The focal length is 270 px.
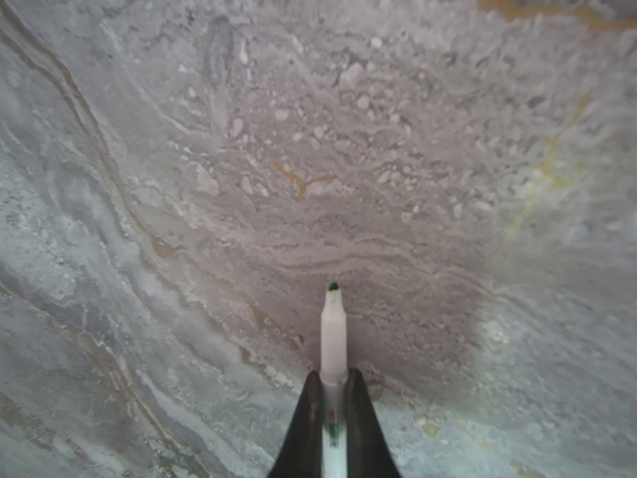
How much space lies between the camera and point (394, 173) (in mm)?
74

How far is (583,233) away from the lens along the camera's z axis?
64 mm

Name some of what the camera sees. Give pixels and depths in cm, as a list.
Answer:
- white pen (333, 331): 9.2 cm

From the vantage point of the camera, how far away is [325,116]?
0.076 metres

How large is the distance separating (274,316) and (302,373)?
0.93 inches

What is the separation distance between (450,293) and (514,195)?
30 millimetres

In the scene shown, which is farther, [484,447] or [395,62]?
[484,447]

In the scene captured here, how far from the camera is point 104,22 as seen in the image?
0.294ft

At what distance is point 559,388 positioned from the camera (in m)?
0.076

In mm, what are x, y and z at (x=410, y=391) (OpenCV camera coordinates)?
(32, 49, 91)

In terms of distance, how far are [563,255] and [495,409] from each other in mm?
51

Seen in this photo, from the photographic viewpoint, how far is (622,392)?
0.232ft

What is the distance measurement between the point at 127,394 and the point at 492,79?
19.1cm

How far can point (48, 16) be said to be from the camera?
96mm

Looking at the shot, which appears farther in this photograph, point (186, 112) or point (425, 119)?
point (186, 112)

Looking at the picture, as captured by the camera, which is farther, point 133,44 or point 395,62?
point 133,44

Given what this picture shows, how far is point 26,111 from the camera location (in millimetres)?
110

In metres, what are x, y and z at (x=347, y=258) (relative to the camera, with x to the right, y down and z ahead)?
(0.010, 0.006, 0.085)
